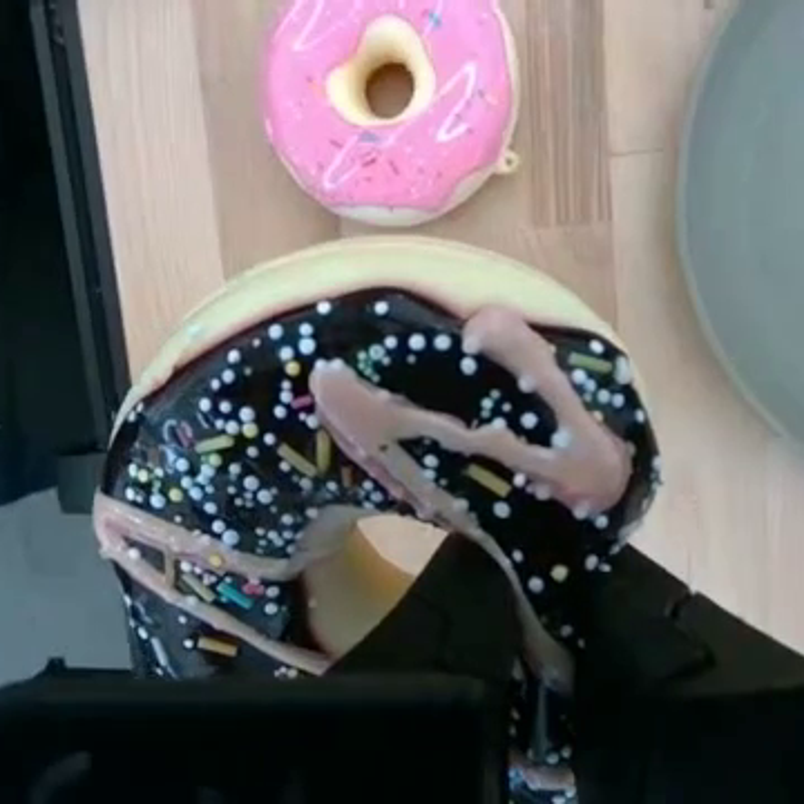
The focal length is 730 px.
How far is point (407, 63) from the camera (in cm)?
21.6
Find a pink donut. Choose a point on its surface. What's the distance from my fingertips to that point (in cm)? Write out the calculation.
Where the fingertips would meet: pixel (523, 528), depth ~ 10.9 cm
Pink donut: pixel (389, 168), depth ~ 21.7 cm
Ahead = object depth - fingertip depth = 21.7 - 10.9 = 10.8 cm
Right of the fingertips ~ -3.0 cm
Down from the fingertips ~ -9.0 cm
Distance = sqrt(ahead**2 + right**2 + down**2) = sqrt(10.8**2 + (-3.0)**2 + (-9.0)**2) = 14.4 cm
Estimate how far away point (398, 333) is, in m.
0.07
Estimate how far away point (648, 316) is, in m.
0.23
